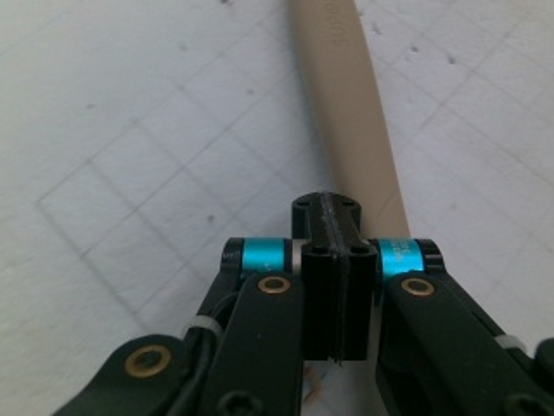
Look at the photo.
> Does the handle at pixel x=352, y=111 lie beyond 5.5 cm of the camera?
Yes.
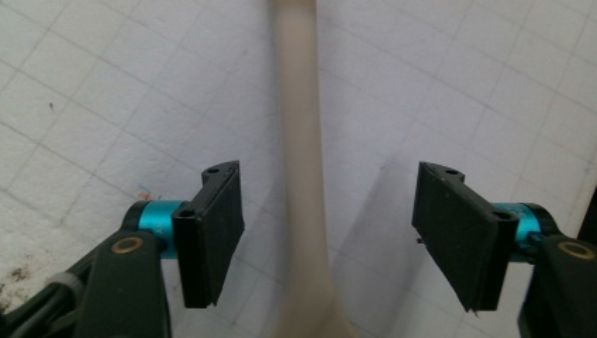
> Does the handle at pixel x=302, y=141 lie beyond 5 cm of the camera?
Yes.
